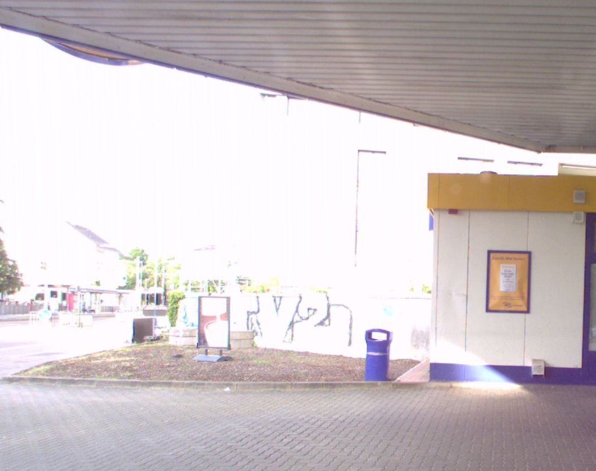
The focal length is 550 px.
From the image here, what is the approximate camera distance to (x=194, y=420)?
7.75m

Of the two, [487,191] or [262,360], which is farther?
[262,360]

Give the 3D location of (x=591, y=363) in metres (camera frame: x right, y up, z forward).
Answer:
(4.81, -2.02, 8.04)

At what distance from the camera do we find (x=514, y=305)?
8599 millimetres

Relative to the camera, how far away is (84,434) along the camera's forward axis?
7442mm

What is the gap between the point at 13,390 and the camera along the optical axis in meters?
12.2

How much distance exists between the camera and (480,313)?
8.79 metres

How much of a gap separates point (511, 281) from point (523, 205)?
1.29 meters

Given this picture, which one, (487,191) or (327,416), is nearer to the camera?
(327,416)

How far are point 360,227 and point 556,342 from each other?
108ft

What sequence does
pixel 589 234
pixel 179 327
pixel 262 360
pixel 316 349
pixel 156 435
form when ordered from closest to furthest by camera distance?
pixel 156 435
pixel 589 234
pixel 262 360
pixel 316 349
pixel 179 327

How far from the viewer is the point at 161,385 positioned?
35.8 feet

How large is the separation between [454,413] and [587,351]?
3080 millimetres

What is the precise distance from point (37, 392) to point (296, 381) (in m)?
4.81

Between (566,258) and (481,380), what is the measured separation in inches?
99.3

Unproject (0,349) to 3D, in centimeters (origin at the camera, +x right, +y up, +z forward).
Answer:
(-990, -417, 2325)

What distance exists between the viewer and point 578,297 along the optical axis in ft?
27.1

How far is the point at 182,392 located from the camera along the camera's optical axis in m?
10.3

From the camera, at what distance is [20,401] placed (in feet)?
34.8

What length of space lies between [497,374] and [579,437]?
336cm

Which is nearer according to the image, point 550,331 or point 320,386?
point 550,331

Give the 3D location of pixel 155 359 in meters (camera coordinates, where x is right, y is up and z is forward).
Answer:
(-3.22, -3.01, 14.77)

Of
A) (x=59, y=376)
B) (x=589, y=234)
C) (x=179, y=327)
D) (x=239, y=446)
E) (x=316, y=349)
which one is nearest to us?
(x=239, y=446)
